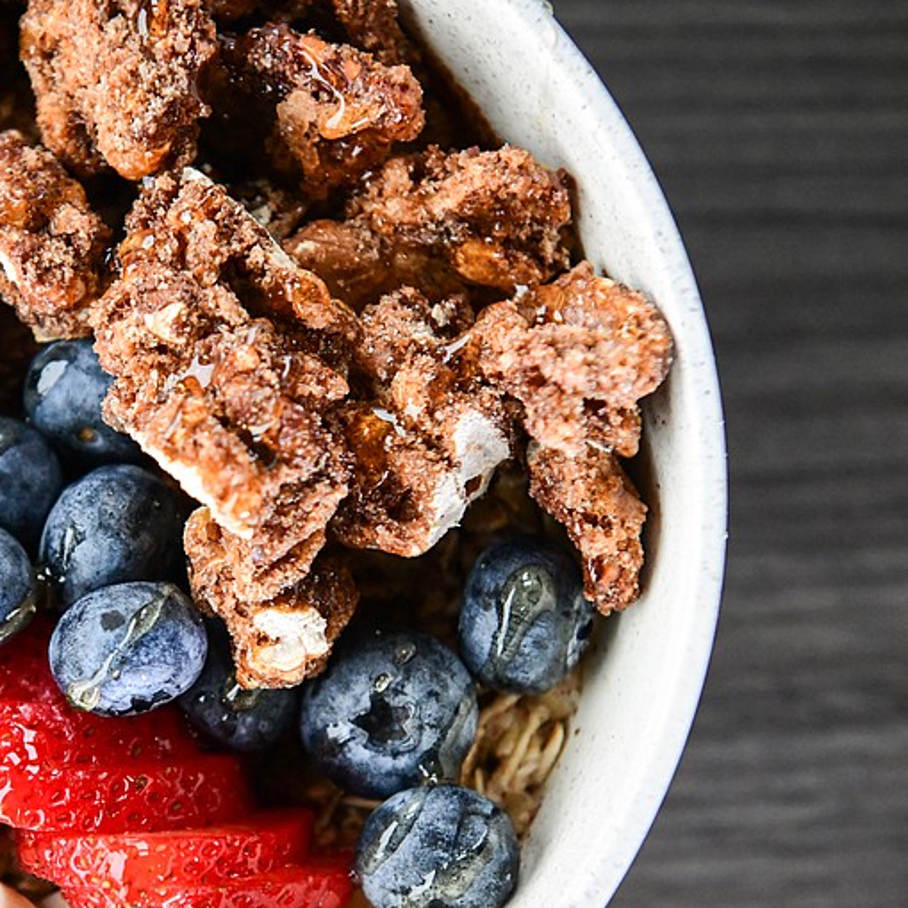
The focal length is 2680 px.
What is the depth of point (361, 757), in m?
0.259
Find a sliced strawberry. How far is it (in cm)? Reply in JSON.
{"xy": [93, 792], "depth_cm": 25.7}
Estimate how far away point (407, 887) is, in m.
0.253
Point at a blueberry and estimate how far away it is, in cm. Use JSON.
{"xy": [391, 712], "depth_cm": 25.7}
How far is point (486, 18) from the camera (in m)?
0.251
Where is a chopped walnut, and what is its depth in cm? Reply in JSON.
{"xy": [123, 43], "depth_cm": 25.1}
